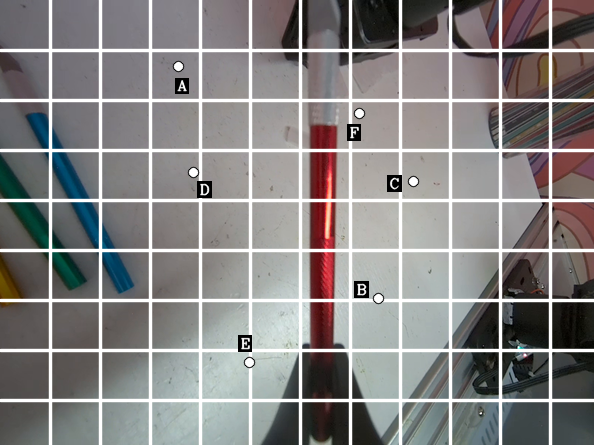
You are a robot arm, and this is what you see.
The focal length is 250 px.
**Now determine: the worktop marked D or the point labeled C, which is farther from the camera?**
the point labeled C

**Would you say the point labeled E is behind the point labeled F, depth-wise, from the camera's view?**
no

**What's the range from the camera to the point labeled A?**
17.1 cm

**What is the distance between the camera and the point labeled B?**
22.4 cm

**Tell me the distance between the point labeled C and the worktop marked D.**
22.0 cm

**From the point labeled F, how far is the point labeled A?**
15.8 cm

